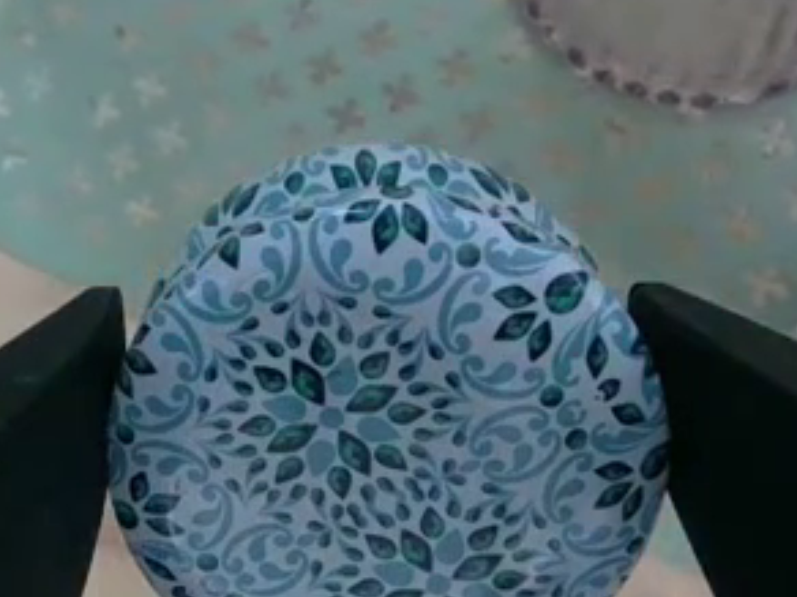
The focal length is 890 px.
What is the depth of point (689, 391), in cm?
9.0
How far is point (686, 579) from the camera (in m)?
0.28
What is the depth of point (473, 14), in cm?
16.6
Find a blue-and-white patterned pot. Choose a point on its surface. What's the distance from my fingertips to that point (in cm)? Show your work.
Where the fingertips would meet: pixel (400, 339), depth: about 10.9 cm
Blue-and-white patterned pot: pixel (391, 423), depth: about 8.9 cm
Forward = object depth - fingertip depth = 8.9 - 10.9 = -2.0 cm
Right of the fingertips: about -0.3 cm
Down from the fingertips: about 0.5 cm
Total distance = sqrt(forward^2 + right^2 + down^2) = sqrt((-2.0)^2 + (-0.3)^2 + 0.5^2) = 2.1 cm
